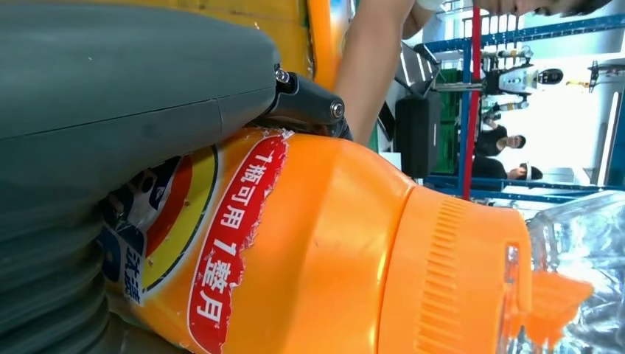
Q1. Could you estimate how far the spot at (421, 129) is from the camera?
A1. The camera is 96.9 cm from the spot at (421, 129).

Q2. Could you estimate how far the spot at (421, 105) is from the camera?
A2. The camera is 95.5 cm from the spot at (421, 105).

